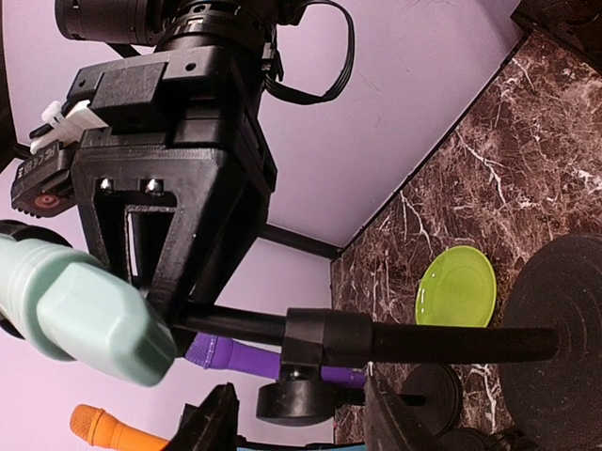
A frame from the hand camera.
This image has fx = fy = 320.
Operator: Which way should the gripper drift, right or left, to steer clear of the mic at (92, 425)?
Robot: right
Operator: Viewing this image upside down (turned, not mirrored), which side of the microphone at (210, 351) is the mic at (92, 425) on, right or left?
Robot: right
